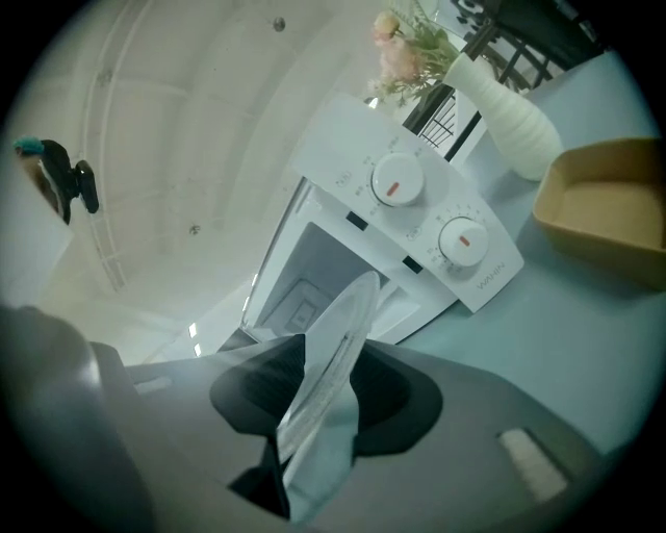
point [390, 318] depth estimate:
0.22 meters
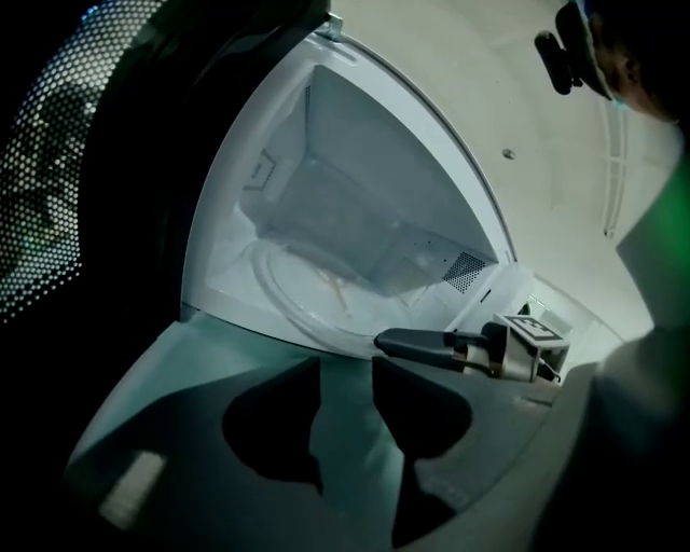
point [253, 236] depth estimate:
0.22 meters
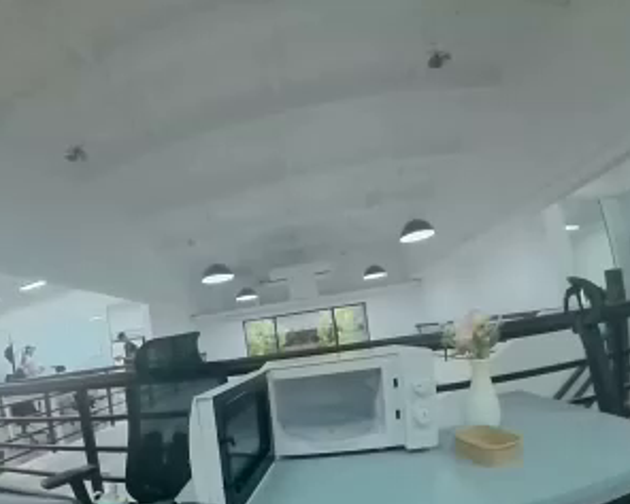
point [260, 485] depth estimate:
0.58 meters
